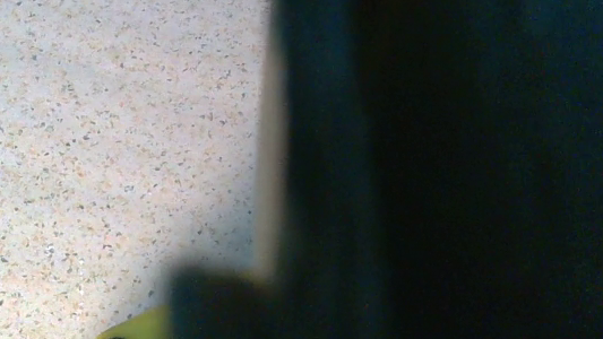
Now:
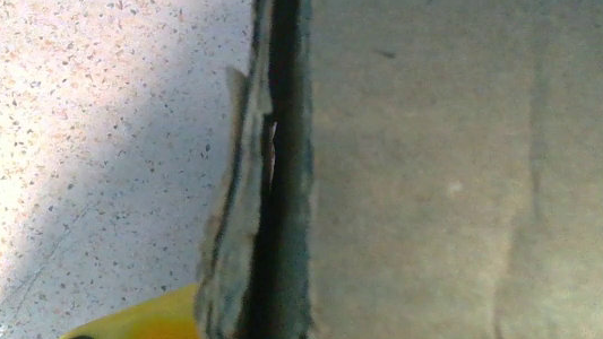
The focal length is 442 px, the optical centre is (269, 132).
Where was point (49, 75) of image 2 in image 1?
[142, 180]
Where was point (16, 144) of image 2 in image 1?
[104, 246]
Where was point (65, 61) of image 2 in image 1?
[157, 167]
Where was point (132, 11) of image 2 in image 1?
[222, 122]
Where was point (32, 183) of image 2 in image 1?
[114, 288]
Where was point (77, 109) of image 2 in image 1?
[164, 213]
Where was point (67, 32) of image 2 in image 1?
[162, 140]
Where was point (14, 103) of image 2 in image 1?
[107, 206]
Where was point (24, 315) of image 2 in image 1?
out of view
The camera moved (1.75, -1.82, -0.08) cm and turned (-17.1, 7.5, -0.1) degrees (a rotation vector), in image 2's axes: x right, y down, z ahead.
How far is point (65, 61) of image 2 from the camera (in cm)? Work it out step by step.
Same point in image 1: (157, 167)
Lens distortion: small
Without the rotation = (157, 167) rotated by (17.1, -7.5, 0.1) degrees = (89, 32)
Disparity in y = 32 - 61 = -29 px
Pixels from centre = 32 - 132 = -100 px
Depth = (focal length × move down - pixels from centre × move ahead) / disparity = (442 × (-1.82) - (-100) × (-0.08)) / (-29) = (-804.44 - 8) / (-29) = -812.44 / (-29) = 28.0 cm
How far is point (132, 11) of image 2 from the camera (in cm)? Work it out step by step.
Same point in image 1: (222, 122)
Lens distortion: small
Without the rotation = (222, 122) rotated by (17.1, -7.5, 0.1) degrees = (158, -17)
Disparity in y = -17 - 11 = -28 px
Pixels from centre = -17 - 132 = -149 px
Depth = (focal length × move down - pixels from centre × move ahead) / disparity = (442 × (-1.82) - (-149) × (-0.08)) / (-28) = (-804.44 - 11.92) / (-28) = -816.36 / (-28) = 29.2 cm
